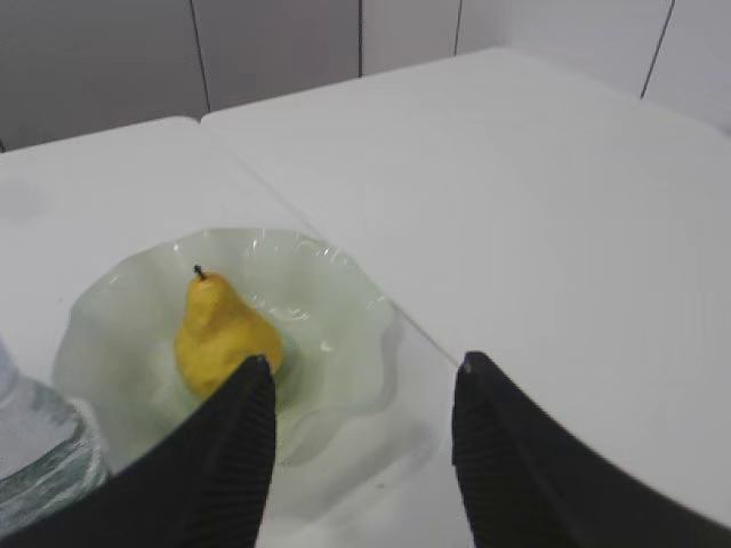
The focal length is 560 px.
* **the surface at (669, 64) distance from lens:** 82 cm
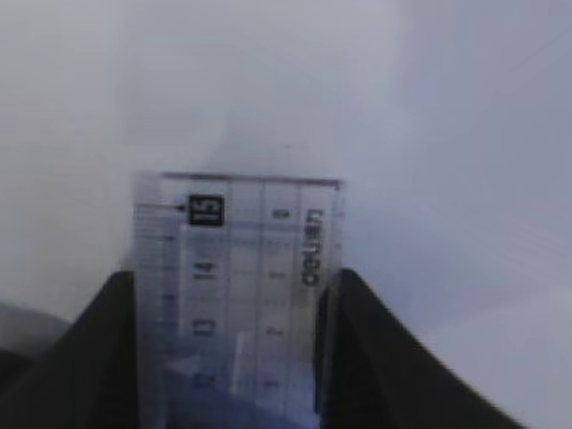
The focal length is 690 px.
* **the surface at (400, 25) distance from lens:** 11 cm
